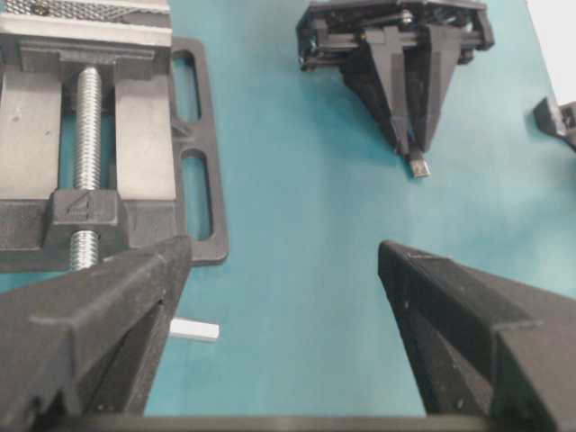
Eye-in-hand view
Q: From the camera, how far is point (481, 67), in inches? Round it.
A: 21
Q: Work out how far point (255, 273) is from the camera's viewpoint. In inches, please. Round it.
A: 14
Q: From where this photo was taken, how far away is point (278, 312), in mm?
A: 351
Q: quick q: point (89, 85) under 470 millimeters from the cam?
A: Yes.
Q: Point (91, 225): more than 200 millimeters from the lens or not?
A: Yes.
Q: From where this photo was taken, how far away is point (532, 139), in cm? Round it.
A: 50
